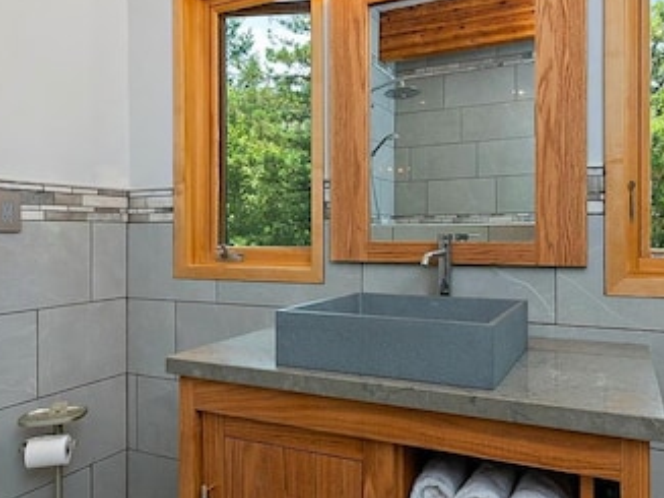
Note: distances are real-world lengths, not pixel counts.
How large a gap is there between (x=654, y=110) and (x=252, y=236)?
4.47 feet

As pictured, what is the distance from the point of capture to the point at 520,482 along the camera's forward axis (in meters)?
1.10

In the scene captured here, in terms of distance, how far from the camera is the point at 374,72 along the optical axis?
1678 mm

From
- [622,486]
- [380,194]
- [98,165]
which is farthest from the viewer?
[98,165]

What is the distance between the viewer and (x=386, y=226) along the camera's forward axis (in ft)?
5.56

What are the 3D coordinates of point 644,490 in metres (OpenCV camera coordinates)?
(0.53, 0.41, 0.91)

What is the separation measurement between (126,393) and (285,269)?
0.86 meters

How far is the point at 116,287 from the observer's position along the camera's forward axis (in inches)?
86.6

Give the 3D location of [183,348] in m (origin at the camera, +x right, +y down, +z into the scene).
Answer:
(-0.52, 0.35, 2.11)

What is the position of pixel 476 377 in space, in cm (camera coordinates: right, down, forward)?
(28, 24, 106)

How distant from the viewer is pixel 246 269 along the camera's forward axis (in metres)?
1.96

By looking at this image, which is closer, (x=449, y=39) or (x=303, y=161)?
(x=449, y=39)

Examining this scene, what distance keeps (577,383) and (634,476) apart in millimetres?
202

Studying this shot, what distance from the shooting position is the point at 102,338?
2.15 meters

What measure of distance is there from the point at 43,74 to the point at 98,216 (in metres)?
0.51

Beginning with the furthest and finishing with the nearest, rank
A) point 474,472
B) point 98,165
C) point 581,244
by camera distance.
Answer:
point 98,165
point 581,244
point 474,472

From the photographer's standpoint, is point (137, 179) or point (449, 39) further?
point (137, 179)

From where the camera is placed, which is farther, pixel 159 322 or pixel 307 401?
pixel 159 322

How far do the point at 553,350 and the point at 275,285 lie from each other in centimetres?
94

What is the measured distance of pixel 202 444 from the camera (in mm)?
1405

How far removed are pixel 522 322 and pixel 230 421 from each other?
0.73m

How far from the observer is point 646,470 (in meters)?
0.90

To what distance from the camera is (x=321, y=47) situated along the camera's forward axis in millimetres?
1775
